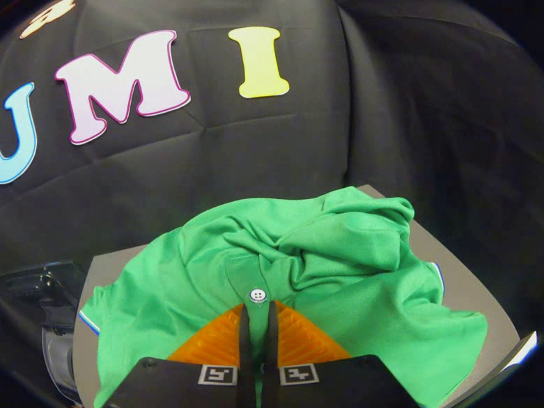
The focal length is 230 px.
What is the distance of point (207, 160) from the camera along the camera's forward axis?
2.098ft

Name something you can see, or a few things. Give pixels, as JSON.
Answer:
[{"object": "grey desk", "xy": [469, 286]}, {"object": "bright green polo shirt", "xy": [299, 265]}, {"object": "white button", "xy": [258, 294]}]

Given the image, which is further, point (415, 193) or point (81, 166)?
point (415, 193)

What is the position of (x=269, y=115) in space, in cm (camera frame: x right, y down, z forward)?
(-0.6, -31.0, 64.5)

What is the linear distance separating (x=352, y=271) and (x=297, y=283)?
0.04m

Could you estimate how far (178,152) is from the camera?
588mm

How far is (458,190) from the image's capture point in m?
0.53

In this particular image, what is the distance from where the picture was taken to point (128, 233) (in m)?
0.62

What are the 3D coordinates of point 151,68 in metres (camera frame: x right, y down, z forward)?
(-0.307, -0.412, 0.429)

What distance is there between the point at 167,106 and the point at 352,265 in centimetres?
60.1

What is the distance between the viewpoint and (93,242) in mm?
563

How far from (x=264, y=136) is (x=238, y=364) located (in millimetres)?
682

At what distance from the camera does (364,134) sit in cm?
72.5

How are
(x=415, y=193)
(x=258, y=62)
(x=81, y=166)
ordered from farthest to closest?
(x=415, y=193) > (x=258, y=62) > (x=81, y=166)

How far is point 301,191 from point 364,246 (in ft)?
2.29

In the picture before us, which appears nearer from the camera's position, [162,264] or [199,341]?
[199,341]

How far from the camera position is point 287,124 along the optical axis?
680 mm

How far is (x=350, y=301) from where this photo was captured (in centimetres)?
12.7
